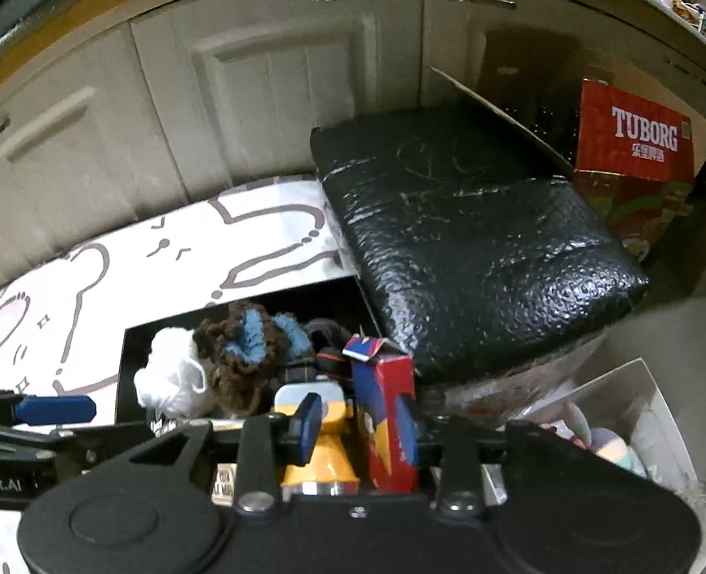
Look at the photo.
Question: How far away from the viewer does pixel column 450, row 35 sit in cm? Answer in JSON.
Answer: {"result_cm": 36.4}

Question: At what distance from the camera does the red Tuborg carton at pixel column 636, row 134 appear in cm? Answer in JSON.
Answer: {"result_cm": 28.8}

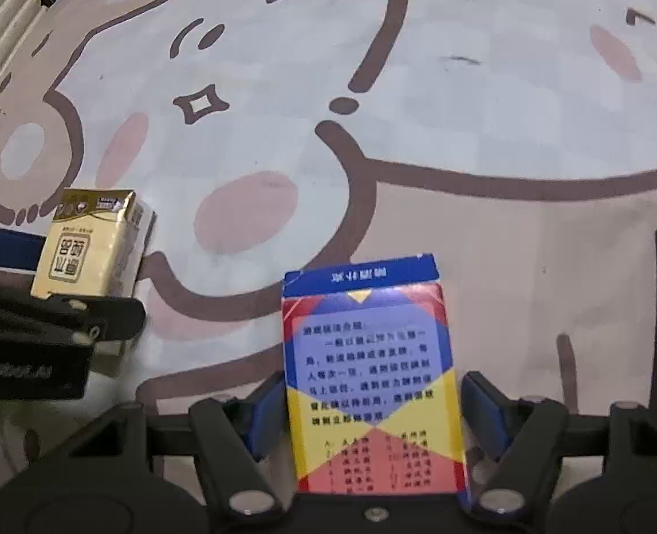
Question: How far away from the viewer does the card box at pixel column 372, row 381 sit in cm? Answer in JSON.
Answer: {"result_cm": 12.8}

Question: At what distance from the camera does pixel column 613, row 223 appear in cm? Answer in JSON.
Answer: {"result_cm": 16.2}

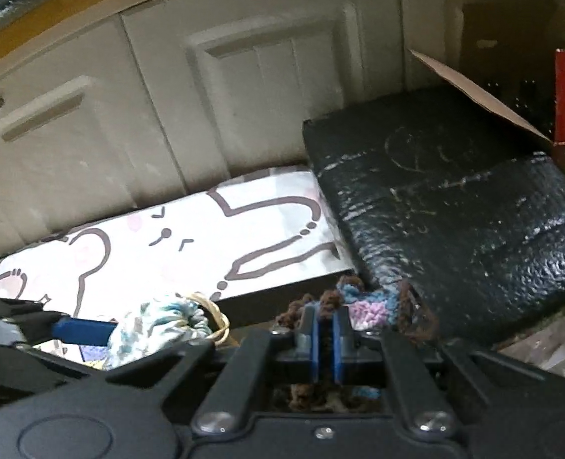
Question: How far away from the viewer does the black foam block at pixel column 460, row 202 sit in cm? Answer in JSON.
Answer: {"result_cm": 31.4}

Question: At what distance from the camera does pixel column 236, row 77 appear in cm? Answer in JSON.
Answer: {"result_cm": 45.3}

